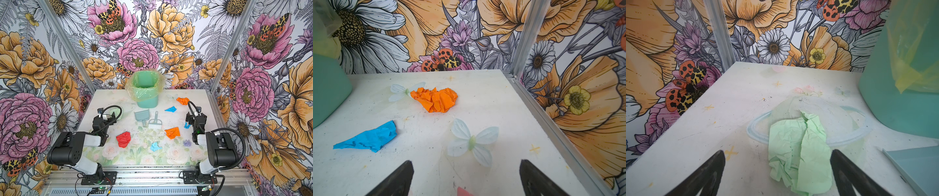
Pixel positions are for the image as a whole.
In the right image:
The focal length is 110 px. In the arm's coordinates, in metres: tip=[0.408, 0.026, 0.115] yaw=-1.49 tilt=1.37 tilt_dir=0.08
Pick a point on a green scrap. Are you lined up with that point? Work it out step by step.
Green scrap: pixel (799, 153)
Where the gripper would land, going straight down: (776, 193)
Error right in the picture ≈ 0.040 m
Error up in the picture ≈ 0.052 m
Picture right, in the arm's axes = (cos(yaw), sin(yaw)) = (cos(-1.49), sin(-1.49)) = (0.081, -0.997)
Picture up, in the arm's axes = (-sin(yaw), cos(yaw)) = (0.997, 0.081)
Move = error right × picture right + error up × picture up = 0.040 × (0.081, -0.997) + 0.052 × (0.997, 0.081) = (0.055, -0.036) m
Target = tip + move = (0.408, 0.026) + (0.055, -0.036) = (0.463, -0.010) m
Distance to move = √(0.055² + (-0.036)²) = 0.066 m
Lined up (within 0.02 m)? 0.066 ≥ 0.02, so no
